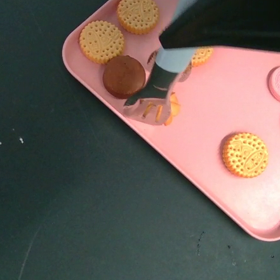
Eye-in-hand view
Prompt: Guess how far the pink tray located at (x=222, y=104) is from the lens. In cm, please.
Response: about 30.7 cm

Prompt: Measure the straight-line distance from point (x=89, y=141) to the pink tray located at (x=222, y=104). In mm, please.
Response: about 151 mm

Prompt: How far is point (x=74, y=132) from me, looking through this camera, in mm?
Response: about 284 mm

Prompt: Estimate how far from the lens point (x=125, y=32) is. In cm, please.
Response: about 31.3 cm

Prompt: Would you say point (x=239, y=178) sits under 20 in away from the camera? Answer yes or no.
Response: yes

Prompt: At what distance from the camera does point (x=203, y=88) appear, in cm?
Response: about 30.9 cm

